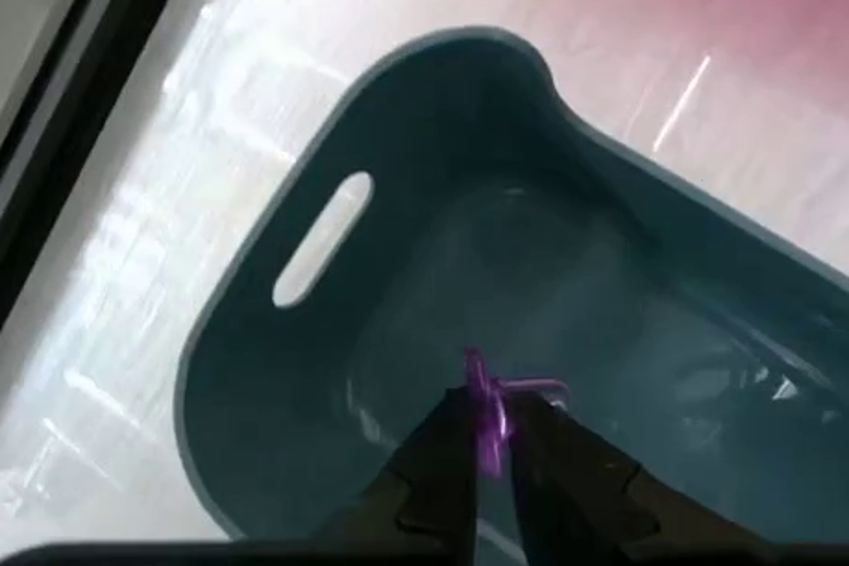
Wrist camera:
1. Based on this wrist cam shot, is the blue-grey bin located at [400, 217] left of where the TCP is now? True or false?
true
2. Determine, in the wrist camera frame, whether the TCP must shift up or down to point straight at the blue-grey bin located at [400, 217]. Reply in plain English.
The gripper should go up.
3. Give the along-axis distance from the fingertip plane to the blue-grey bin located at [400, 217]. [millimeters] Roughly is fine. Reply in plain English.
44 mm.
